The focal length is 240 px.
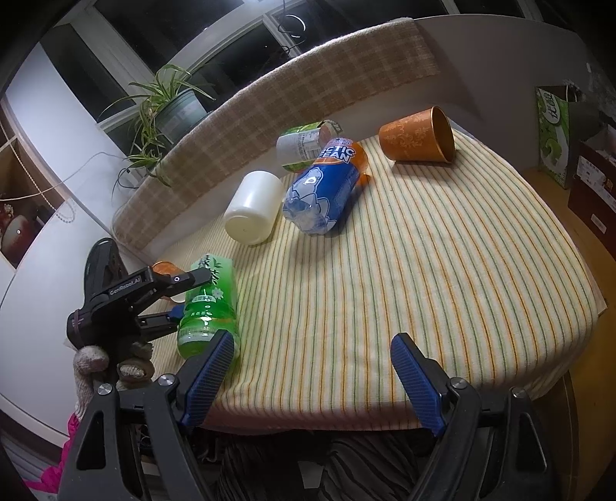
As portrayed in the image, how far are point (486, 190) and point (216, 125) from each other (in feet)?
1.50

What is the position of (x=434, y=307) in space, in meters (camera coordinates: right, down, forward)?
(0.095, 0.032, 0.163)

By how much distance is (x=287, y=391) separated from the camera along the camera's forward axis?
181mm

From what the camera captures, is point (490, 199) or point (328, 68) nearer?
point (490, 199)

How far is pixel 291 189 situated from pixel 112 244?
224 mm

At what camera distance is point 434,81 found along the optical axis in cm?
30.5

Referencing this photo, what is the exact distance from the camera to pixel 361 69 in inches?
12.05

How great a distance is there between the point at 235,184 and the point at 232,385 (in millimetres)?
423

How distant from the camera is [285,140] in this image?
35.3cm

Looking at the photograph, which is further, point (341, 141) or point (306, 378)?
point (341, 141)

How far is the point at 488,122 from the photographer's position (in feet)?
1.13

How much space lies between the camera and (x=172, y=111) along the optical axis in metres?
0.44

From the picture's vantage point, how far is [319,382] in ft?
0.57

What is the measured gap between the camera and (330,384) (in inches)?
6.63

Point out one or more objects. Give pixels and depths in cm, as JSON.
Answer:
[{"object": "striped table", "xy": [424, 251], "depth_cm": 19.5}, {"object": "bottle", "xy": [210, 308], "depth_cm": 21.4}, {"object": "potted plant", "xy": [173, 112], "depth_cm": 44.1}]

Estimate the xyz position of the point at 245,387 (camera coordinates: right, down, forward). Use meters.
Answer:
(-0.062, 0.117, 0.201)

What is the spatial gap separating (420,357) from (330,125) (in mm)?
349

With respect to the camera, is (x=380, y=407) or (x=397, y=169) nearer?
(x=380, y=407)
